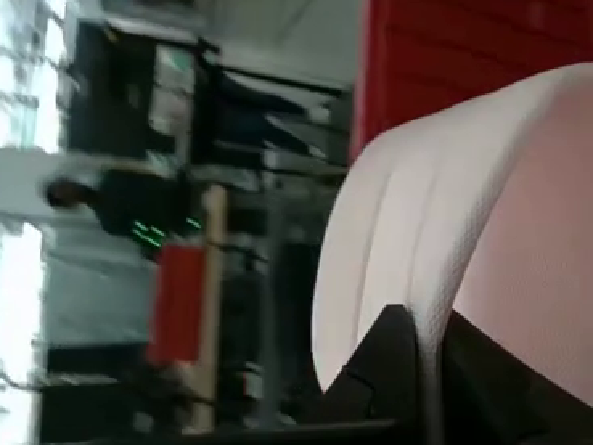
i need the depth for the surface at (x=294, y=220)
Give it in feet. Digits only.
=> 9
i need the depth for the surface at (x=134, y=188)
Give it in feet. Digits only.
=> 9
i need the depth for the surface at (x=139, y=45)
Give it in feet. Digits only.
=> 8
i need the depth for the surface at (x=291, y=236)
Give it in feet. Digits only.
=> 9
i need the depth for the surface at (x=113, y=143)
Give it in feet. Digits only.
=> 8
